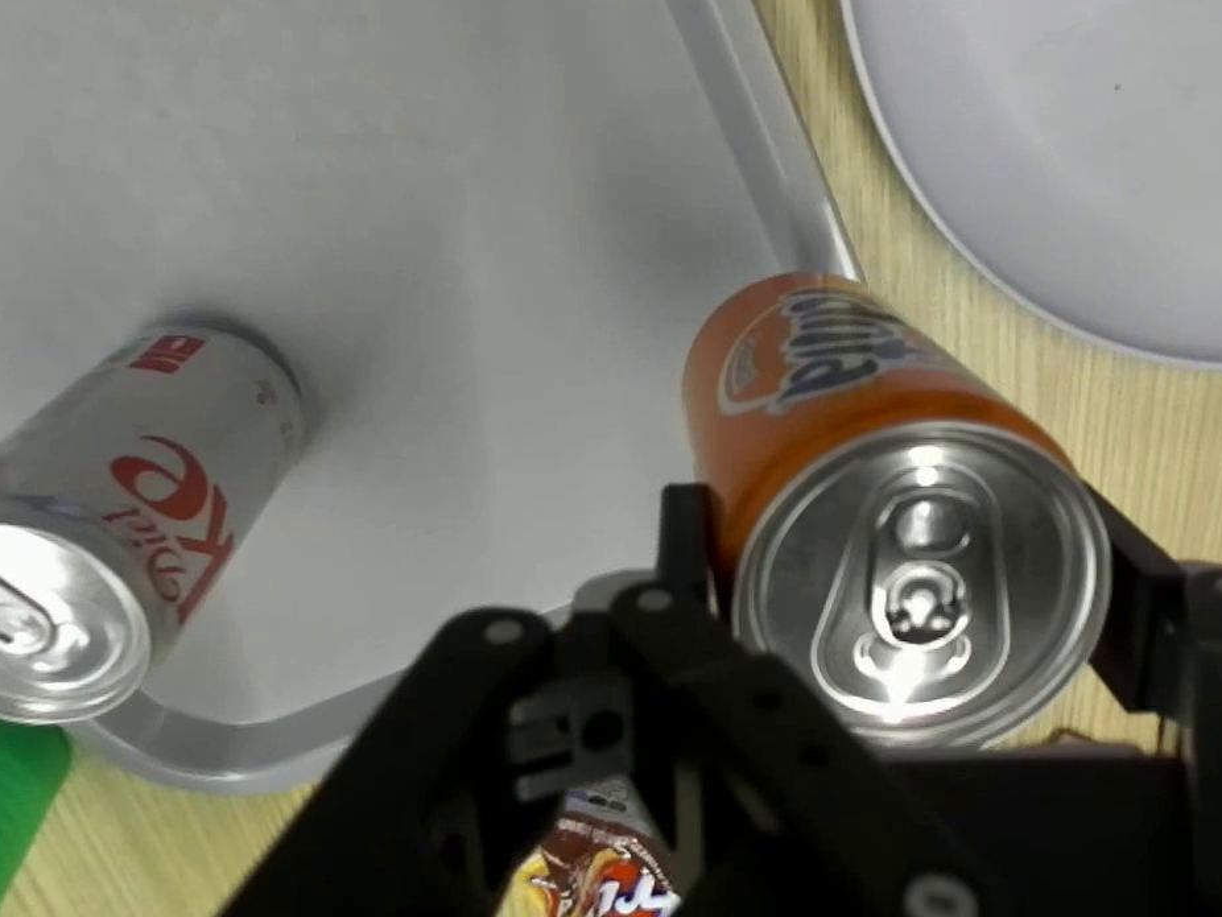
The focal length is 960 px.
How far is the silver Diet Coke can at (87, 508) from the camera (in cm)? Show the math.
Real span ≈ 5.5 cm
Edge pixels: (13, 434), (192, 613)
Span in the image = √((192 − 13)² + (613 − 434)²) = 253 px
Distance = focal length × real span ÷ span in the image = 960 × 5.5 ÷ 253 = 20.9 cm
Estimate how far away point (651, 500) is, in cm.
31.4
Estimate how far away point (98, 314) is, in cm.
27.8
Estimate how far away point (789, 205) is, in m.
0.259
